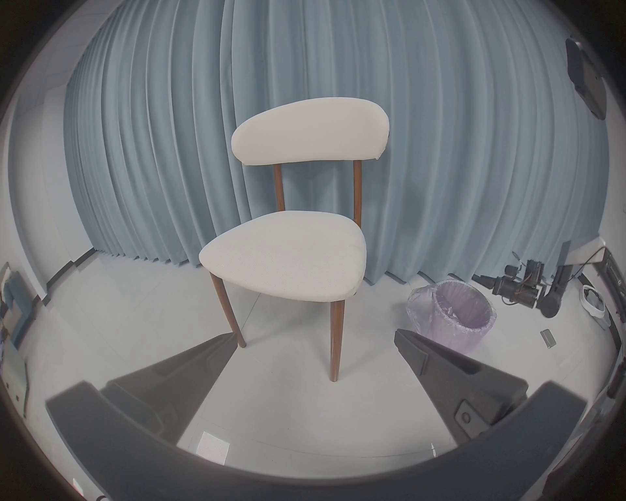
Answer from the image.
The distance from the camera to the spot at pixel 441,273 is 0.759 meters.
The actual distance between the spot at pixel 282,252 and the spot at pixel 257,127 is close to 0.405 meters.
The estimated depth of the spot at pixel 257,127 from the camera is 0.437 meters.
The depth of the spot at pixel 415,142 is 0.515 meters.
